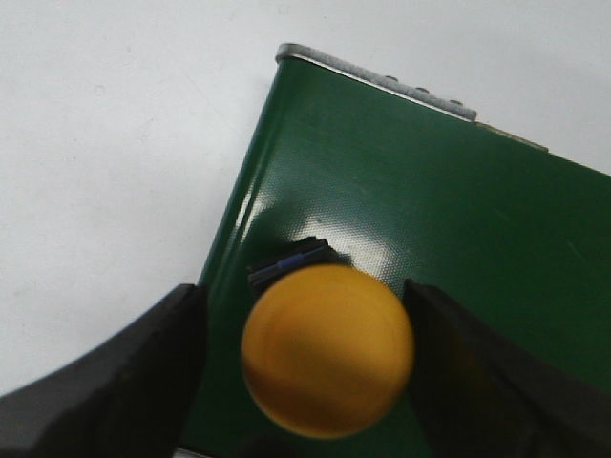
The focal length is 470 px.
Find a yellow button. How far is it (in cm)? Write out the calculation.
Pixel: (327, 339)
Opposite edges: (287, 429), (365, 274)
Apparent size = sqrt((365 - 287)^2 + (429 - 274)^2) = 174 px
Real size ≈ 3.9 cm
Distance = focal length * real size / apparent size = 470 * 3.9 / 174 = 10.5 cm
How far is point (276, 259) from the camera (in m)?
0.145
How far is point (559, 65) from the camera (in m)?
0.262
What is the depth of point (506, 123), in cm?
25.8
